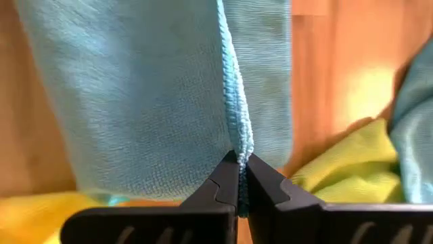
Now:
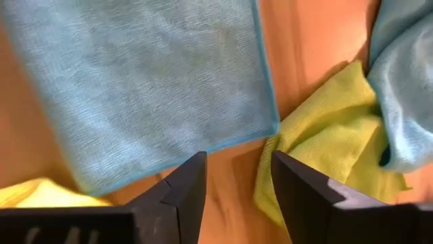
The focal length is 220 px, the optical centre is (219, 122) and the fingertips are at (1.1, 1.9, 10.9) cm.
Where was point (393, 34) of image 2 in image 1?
[418, 99]
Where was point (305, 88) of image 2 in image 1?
[330, 137]
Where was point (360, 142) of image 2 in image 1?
[377, 197]
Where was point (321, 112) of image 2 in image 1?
[342, 162]
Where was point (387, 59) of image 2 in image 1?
[410, 122]
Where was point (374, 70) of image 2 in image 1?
[397, 130]
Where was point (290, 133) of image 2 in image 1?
[313, 177]
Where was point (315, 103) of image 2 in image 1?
[338, 152]
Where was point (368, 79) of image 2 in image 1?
[390, 138]
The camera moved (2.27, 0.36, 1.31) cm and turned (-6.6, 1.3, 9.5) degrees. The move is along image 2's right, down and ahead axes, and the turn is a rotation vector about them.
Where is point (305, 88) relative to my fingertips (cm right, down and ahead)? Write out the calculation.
Same point in image 1: (330, 137)
Lens distortion: small
Corrected for the turn = (330, 137) rotated by (6.6, -1.3, -9.5) degrees = (323, 94)
Shift in x = 323 - 305 = 18 px
Pixels from centre = 323 - 219 = 104 px
Depth = (focal length · move right - pixels from centre · move ahead) / shift = (220 · 2.27 - 104 · 1.31) / 18 = (499.4 - 136.24) / 18 = 363.16 / 18 = 20.2 cm
Right of the camera = (x - centre x) · depth / focal length = (305 - 219) · 20.2 / 220 = 7.9 cm
Down from the camera = (y - centre y) · depth / focal length = (88 - 122) · 20.2 / 220 = -3.1 cm
Offset = (right, down, depth) - fingertips = (7.9, -3.1, 20.2) - (1.1, 1.9, 10.9) = (6.8, -5.0, 9.3) cm
Between the fingers? no
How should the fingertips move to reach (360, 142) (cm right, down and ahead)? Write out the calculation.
Same point in image 1: (377, 197)
Lens distortion: small, but there's too little parallax to triangulate reliably
Depth ≈ 20.0 cm
Right of the camera = (x - centre x) · depth / focal length = (360 - 219) · 20.0 / 220 = 12.8 cm
Down from the camera = (y - centre y) · depth / focal length = (142 - 122) · 20.0 / 220 = 1.8 cm
Offset = (right, down, depth) - fingertips = (12.8, 1.8, 20.0) - (1.1, 1.9, 10.9) = (11.7, -0.1, 9.1) cm
Between the fingers? no
